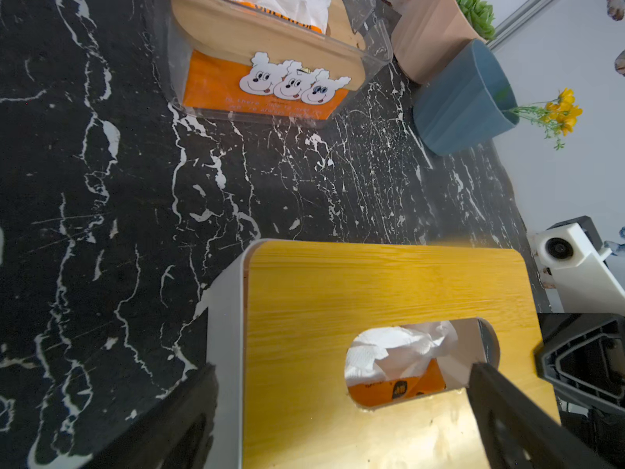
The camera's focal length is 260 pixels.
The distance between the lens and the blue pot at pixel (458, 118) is 38.5 centimeters.
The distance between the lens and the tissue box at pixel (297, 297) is 12.7 centimeters.
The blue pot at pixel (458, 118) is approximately 11.7 centimeters in width.
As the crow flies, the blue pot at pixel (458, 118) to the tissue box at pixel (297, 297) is 36.9 centimeters.
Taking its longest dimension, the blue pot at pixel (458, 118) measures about 16.5 centimeters.
